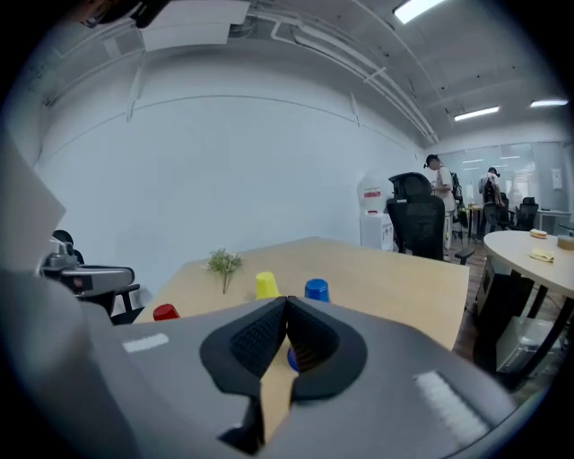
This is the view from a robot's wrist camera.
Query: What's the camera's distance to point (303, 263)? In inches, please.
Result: 23.4
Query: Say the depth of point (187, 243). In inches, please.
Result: 34.2
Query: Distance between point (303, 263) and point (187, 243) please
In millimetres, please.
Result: 854
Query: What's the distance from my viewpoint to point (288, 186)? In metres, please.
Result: 1.164
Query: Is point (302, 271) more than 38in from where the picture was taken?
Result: no
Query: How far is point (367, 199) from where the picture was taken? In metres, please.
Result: 1.458
